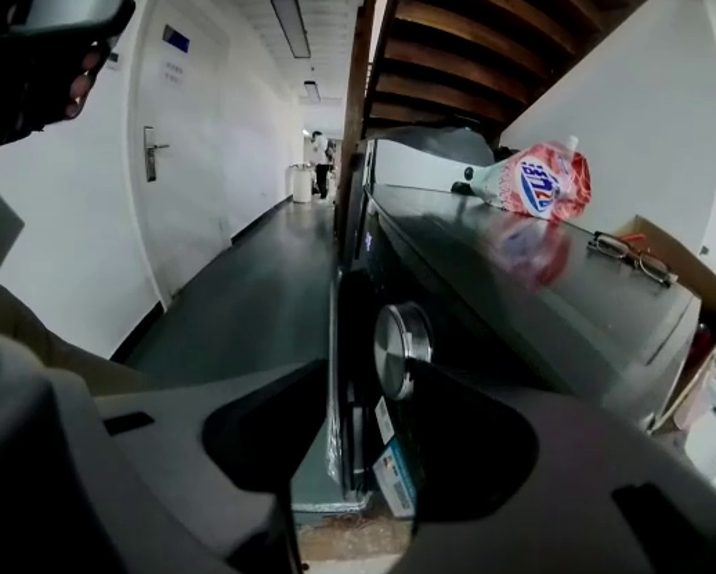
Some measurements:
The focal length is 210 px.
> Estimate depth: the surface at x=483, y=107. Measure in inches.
45.4
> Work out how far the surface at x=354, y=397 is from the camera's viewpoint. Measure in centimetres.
25.3
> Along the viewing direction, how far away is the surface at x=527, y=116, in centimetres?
103.3
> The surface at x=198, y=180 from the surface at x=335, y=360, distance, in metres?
1.917
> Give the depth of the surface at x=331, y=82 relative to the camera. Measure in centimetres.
280.3
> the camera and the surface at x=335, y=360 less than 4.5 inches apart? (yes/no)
No
